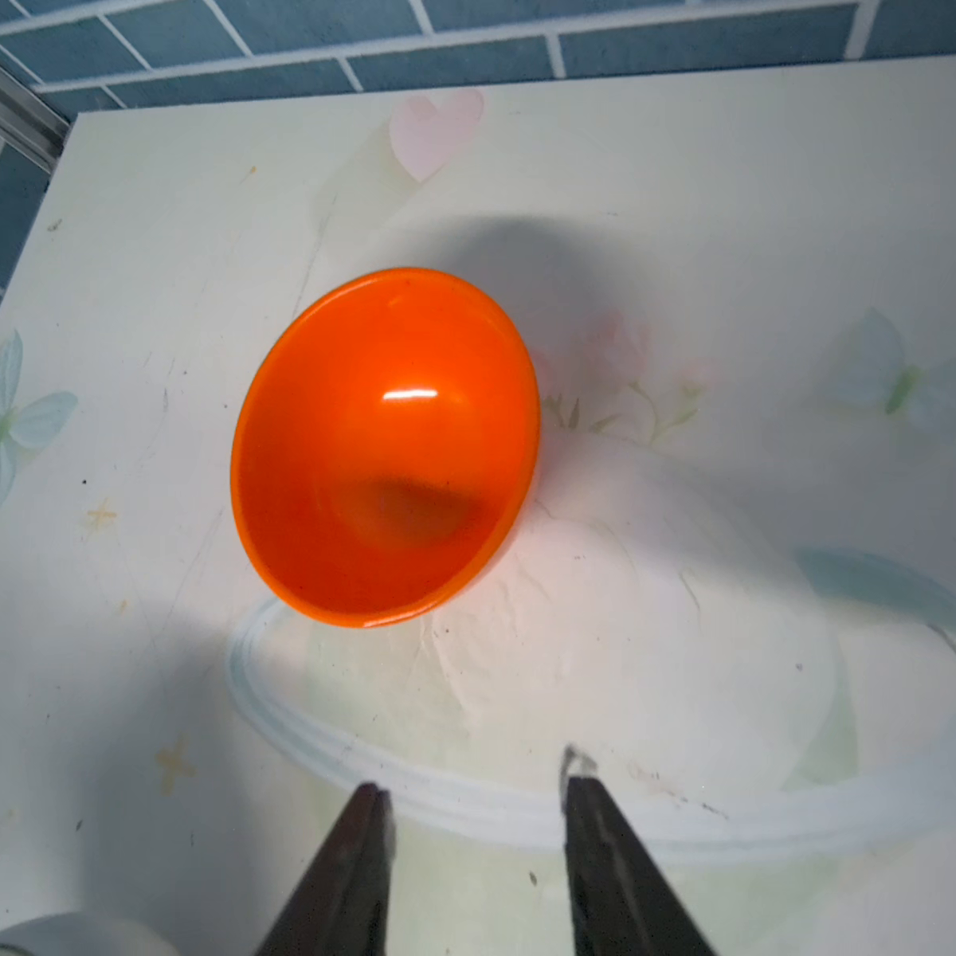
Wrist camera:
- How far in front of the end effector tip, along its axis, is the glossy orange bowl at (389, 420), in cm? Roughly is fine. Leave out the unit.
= 15
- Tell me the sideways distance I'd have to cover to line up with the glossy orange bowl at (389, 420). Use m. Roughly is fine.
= 0.03 left
